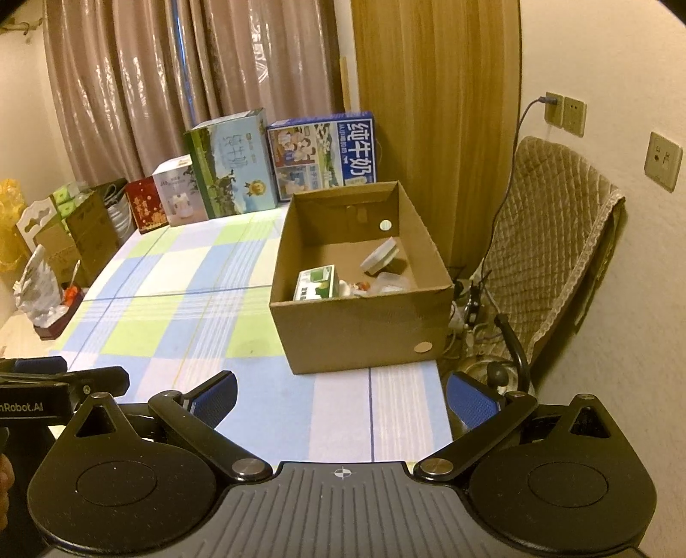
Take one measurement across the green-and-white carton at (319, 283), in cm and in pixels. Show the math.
Real span ≈ 6.2 cm
Edge pixels: (295, 287), (339, 280)
Span in the image = sqrt((339 - 295)^2 + (287 - 280)^2) = 45 px
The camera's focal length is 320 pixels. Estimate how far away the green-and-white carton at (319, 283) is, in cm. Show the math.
Depth = focal length * real span / span in the image = 320 * 6.2 / 45 = 44.1 cm
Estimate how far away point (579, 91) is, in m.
0.474
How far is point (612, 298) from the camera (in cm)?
52.9
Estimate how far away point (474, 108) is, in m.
0.765
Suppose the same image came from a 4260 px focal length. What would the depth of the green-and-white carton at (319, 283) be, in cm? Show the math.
Depth = focal length * real span / span in the image = 4260 * 6.2 / 45 = 586.9 cm
